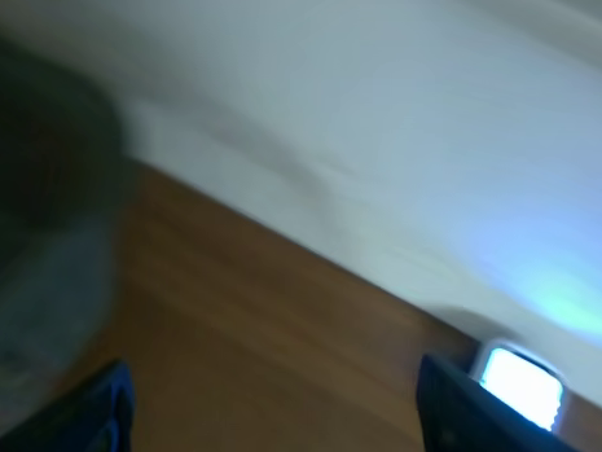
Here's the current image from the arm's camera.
Taking point x=471, y=45 as the reference, point x=298, y=64 is farther away by 6.4 centimetres.
A string stretched from point x=317, y=365 to point x=231, y=369 would measure 10.4 centimetres.
The estimated distance from point x=471, y=45 to point x=298, y=64 is 13.5 centimetres.
From where the picture was taken, point x=317, y=365 is about 50.4 centimetres away.
The camera's distance to point x=78, y=55 comes out to 46.2 centimetres.
Seen from the camera, point x=298, y=295 lies at a depth of 54.0 centimetres.
Point x=299, y=420 sits 47.0 centimetres from the camera.
Point x=231, y=369 appears at a camera distance of 47.6 centimetres.
